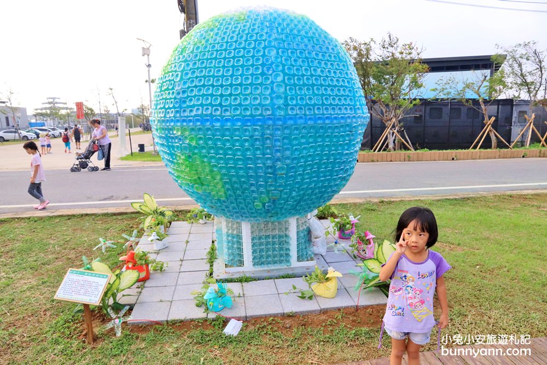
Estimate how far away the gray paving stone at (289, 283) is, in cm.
382.0
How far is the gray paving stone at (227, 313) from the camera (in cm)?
334.0
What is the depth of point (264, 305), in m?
3.43
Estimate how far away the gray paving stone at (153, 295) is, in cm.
366.2
